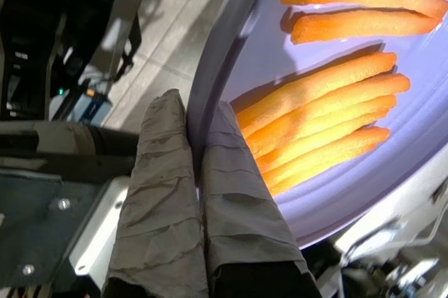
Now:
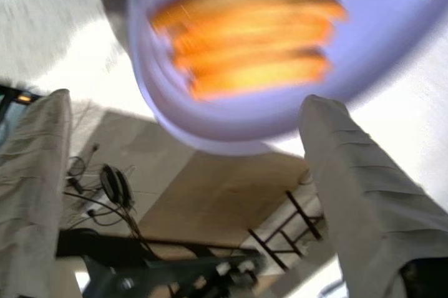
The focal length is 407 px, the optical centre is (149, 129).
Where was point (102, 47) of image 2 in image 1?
hidden
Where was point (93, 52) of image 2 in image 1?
hidden
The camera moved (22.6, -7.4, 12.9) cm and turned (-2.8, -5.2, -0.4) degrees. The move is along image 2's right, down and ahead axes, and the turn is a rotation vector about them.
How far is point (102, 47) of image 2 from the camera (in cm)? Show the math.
Same point in image 1: hidden, so can't triangulate
Estimated depth ≈ 20.2 cm
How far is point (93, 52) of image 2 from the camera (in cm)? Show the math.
Same point in image 1: hidden, so can't triangulate
Estimated depth ≈ 20.2 cm
